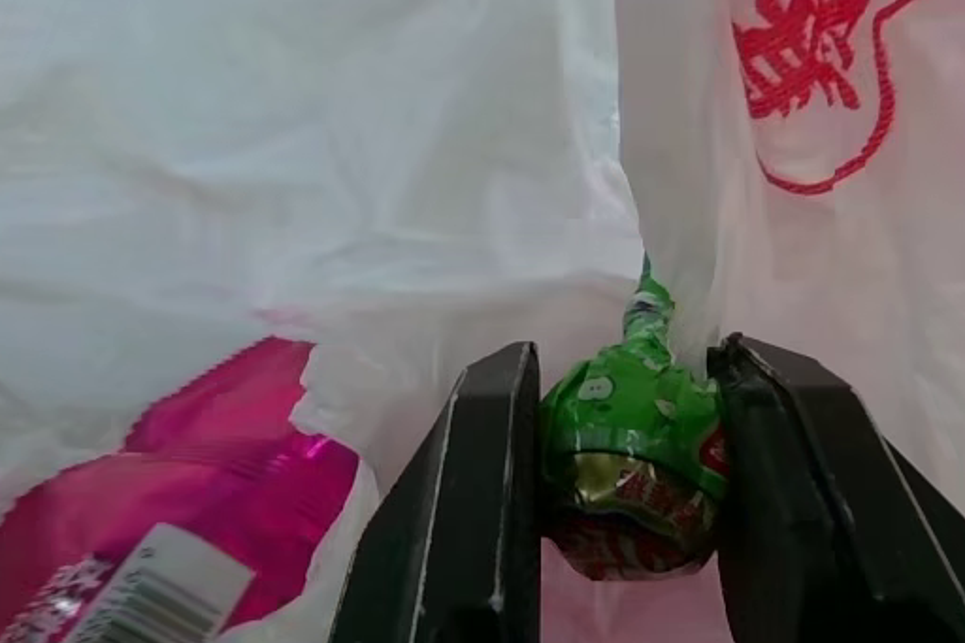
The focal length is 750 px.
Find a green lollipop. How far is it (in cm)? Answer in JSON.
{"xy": [628, 459], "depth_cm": 7.6}
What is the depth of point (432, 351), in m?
0.116
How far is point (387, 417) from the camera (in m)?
0.107
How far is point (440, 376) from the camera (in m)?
0.112
